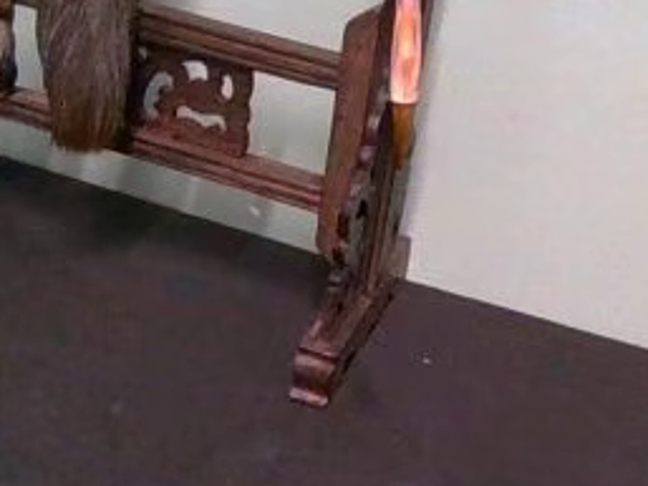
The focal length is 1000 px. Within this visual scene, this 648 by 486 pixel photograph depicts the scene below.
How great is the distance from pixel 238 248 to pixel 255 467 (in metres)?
0.14

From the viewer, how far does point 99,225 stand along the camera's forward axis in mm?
437

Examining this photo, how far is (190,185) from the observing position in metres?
0.45

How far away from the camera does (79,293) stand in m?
0.39

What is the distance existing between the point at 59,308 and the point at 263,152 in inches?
4.09

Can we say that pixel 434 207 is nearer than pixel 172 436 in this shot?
No

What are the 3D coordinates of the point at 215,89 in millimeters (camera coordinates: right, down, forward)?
(-37, -53, 365)

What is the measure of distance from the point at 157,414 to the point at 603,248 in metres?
0.18

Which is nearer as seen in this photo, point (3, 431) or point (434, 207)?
point (3, 431)

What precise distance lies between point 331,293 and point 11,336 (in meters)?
0.11

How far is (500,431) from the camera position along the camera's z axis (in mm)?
339

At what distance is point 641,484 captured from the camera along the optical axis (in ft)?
1.05

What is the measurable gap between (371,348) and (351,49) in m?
0.11

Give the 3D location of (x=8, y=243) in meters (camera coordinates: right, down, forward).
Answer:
(-0.123, 0.001, 0.417)

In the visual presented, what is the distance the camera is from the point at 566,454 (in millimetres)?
331

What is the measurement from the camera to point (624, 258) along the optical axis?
0.38 metres

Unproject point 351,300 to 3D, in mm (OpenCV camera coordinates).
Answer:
(11, 21, 361)

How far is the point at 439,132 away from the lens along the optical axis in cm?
39.4

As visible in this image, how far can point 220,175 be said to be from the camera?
1.219ft

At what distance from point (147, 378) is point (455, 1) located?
0.572 ft
